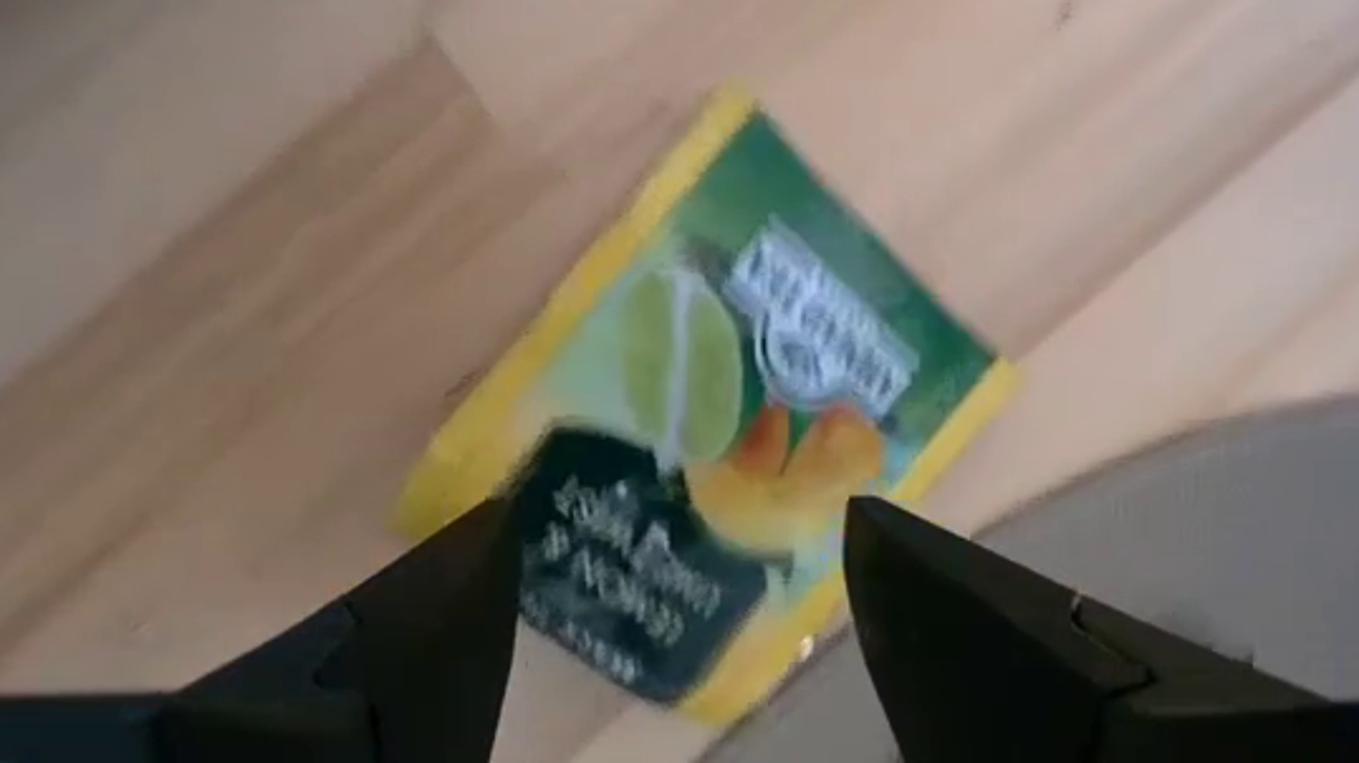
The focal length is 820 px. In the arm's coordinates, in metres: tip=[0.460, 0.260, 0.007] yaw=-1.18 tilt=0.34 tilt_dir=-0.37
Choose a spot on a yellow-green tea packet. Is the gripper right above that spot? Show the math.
Yellow-green tea packet: at (708, 415)
Going straight down, the gripper lands at: (669, 522)
Offset right in the picture ≈ 0.006 m
Offset up in the picture ≈ 0.016 m
Picture right, in the arm's axes = (cos(yaw), sin(yaw)) = (cos(-1.18), sin(-1.18)) = (0.381, -0.925)
Picture up, in the arm's axes = (-sin(yaw), cos(yaw)) = (0.925, 0.381)
Move = offset right · picture right + offset up · picture up = 0.006 · (0.381, -0.925) + 0.016 · (0.925, 0.381) = (0.017, 0.001) m
Goal = tip + move = (0.460, 0.260) + (0.017, 0.001) = (0.477, 0.261) m
Length of the move = √(0.017² + 0.001²) = 0.017 m
Lined up (within 0.02 m)? 0.017 < 0.02, so yes
